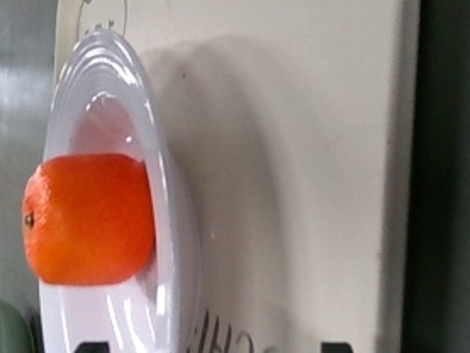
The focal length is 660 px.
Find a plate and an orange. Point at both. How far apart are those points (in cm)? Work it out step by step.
Plate: at (104, 100), depth ~ 31.7 cm
Orange: at (89, 214), depth ~ 29.3 cm
Difference in the image plane ~ 5.3 cm
Depth difference = 31.7 - 29.3 = 2.4 cm
Distance = sqrt(difference in the image plane**2 + depth difference**2) = sqrt(5.3**2 + 2.4**2) = 5.8 cm
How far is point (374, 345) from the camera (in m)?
0.175
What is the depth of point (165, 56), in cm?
31.9
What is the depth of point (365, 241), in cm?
18.6
